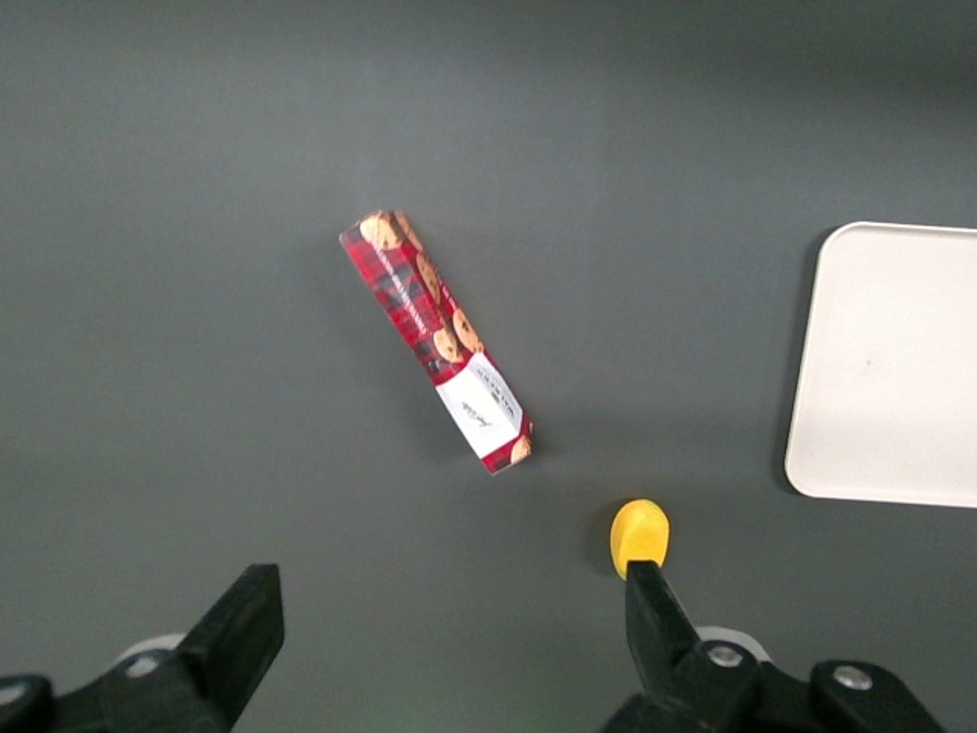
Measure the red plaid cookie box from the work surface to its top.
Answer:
88 millimeters
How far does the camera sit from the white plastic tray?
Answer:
571 millimeters
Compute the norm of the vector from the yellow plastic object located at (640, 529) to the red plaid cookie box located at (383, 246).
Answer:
345 millimeters
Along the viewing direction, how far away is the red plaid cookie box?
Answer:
469 millimeters
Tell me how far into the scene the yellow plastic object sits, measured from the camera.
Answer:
557 millimeters
